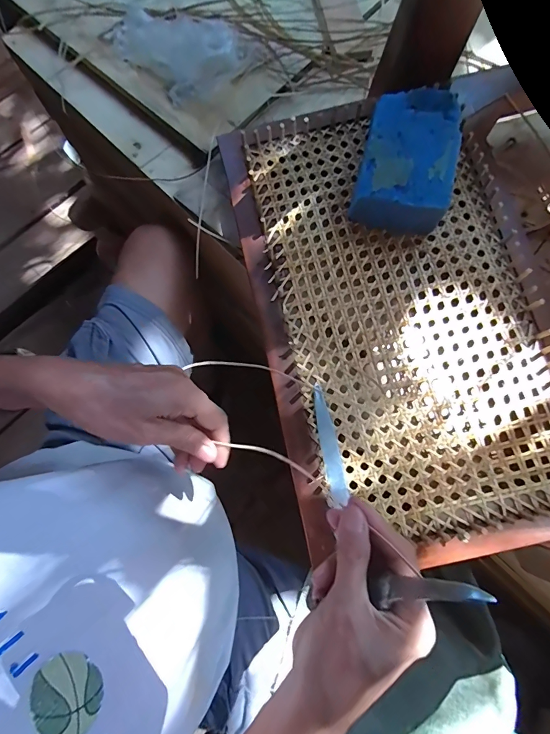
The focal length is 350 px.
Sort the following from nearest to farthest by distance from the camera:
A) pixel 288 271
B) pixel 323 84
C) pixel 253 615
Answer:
pixel 288 271 → pixel 253 615 → pixel 323 84

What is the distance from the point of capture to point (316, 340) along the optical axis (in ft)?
1.207

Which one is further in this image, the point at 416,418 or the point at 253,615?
the point at 253,615

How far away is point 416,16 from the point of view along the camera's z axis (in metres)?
0.369

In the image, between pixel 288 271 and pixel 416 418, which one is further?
pixel 288 271

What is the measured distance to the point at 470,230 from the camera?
1.257ft

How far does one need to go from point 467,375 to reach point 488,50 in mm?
538

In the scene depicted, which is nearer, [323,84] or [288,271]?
[288,271]

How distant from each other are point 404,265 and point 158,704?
16.75 inches

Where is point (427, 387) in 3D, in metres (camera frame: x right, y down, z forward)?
(0.152, 0.020, 0.353)

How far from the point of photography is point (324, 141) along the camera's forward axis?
0.417 meters

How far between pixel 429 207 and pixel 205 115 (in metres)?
0.318

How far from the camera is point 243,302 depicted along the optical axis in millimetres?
589

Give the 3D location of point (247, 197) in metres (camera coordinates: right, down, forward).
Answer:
(-0.032, -0.195, 0.407)

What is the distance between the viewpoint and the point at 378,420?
0.349 m

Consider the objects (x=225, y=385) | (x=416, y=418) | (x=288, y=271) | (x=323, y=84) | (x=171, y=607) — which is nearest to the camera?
(x=171, y=607)

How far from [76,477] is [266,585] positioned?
0.973ft

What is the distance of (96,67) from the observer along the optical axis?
1.569 feet

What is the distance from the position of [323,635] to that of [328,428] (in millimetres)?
168

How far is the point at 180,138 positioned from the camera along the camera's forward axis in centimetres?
47.2

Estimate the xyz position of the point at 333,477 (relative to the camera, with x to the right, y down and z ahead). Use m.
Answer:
(0.056, 0.106, 0.340)

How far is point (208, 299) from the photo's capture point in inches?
22.51

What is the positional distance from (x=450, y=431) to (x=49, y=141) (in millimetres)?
1374
